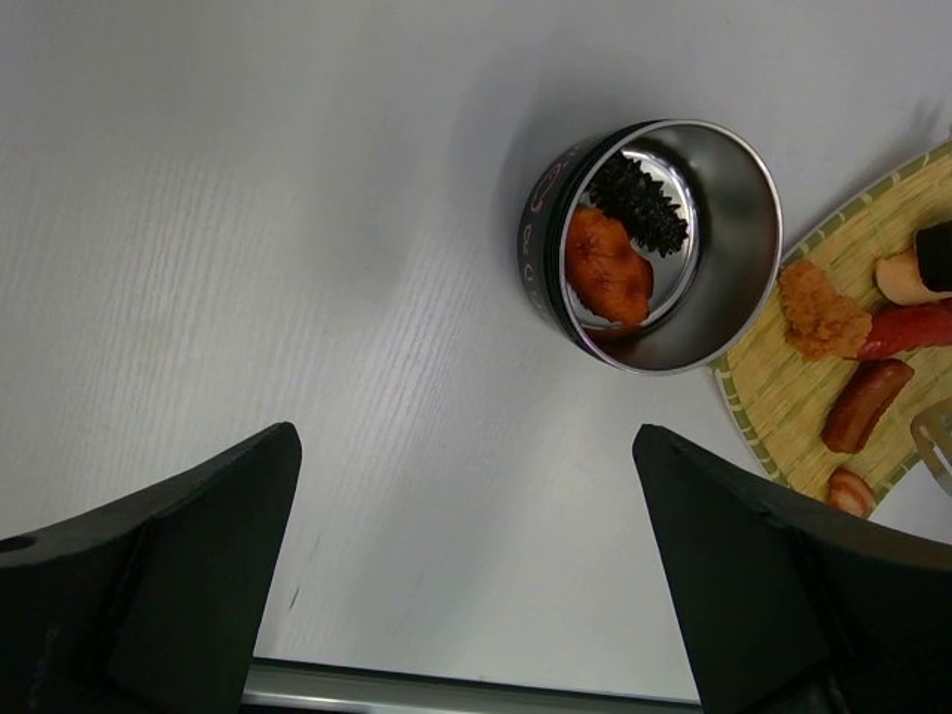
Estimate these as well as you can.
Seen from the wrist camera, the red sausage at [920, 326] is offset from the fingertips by 28.5 cm to the right.
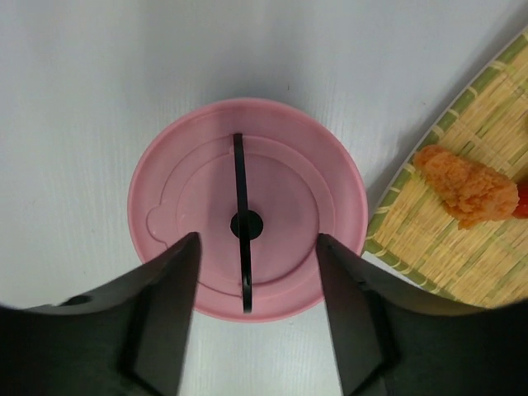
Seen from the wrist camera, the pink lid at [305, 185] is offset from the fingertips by 2.2 cm to the right.
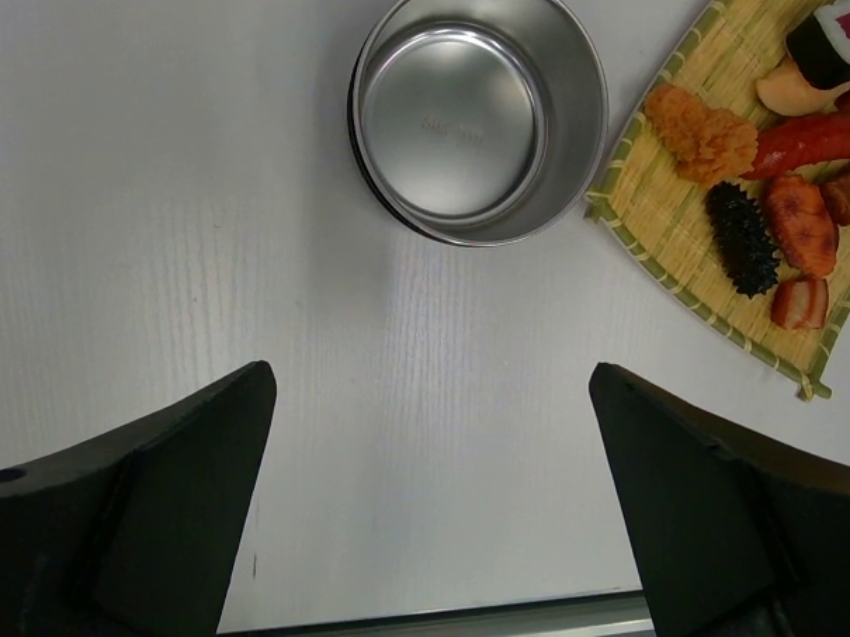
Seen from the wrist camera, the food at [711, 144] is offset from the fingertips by 14.8 cm to the right.
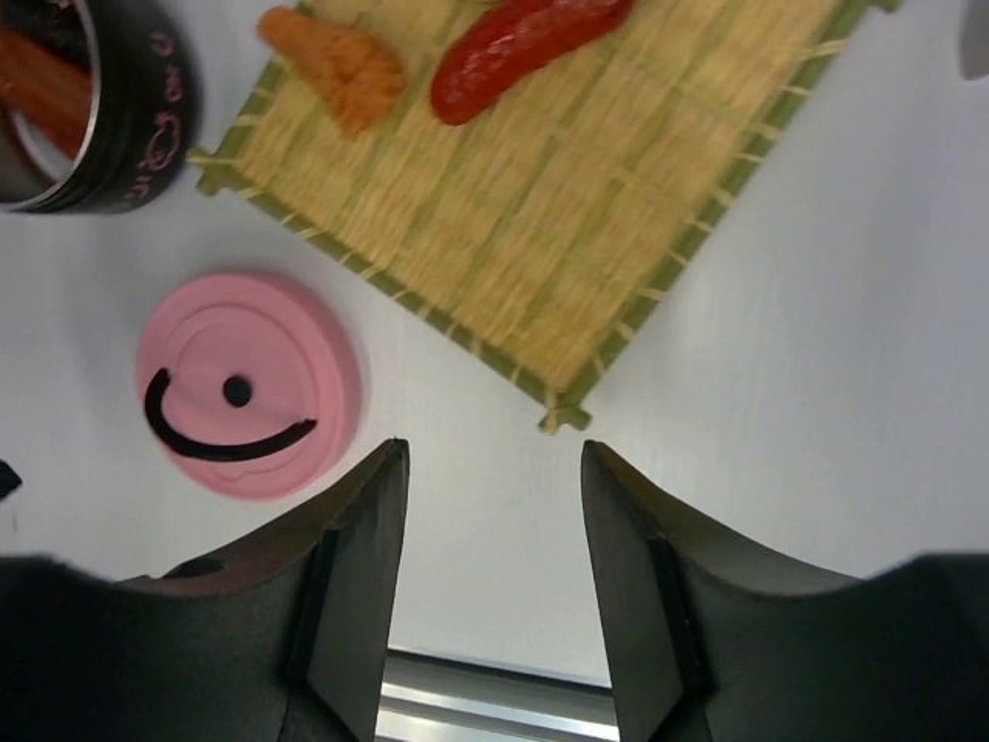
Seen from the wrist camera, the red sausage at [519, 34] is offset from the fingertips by 1.0 cm to the right.
